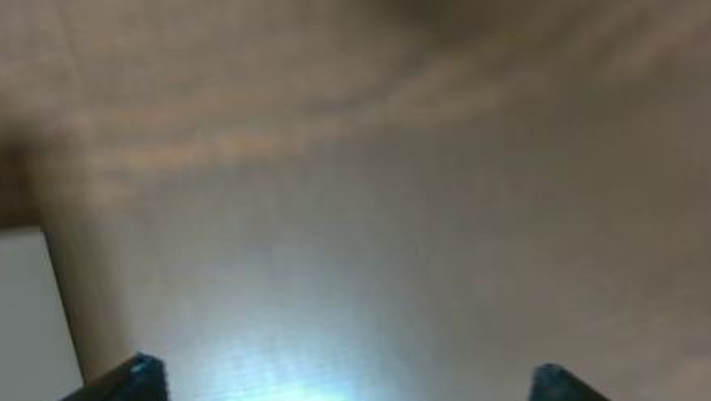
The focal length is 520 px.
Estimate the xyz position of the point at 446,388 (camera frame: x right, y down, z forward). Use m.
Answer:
(0.051, 0.105, 0.290)

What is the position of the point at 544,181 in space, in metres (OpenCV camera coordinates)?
(0.103, -0.010, 0.286)

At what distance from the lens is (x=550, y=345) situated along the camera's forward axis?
28.8 cm

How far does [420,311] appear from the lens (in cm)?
29.0

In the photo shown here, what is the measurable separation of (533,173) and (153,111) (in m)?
0.213

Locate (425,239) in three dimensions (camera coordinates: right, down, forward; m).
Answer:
(0.039, 0.021, 0.289)

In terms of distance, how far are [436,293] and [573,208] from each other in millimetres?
88

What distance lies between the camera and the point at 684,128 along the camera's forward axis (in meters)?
0.283

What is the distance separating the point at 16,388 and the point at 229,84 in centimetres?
18.5

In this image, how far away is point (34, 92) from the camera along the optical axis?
0.293m

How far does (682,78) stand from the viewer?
0.283 metres

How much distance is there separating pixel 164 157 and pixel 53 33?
0.095 m

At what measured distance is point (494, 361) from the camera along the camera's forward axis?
28.9 centimetres

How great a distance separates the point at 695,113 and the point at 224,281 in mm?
273

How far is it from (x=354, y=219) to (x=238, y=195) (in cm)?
6.6

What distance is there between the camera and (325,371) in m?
0.292

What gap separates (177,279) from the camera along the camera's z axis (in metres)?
0.293

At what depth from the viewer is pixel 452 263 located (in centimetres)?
28.8
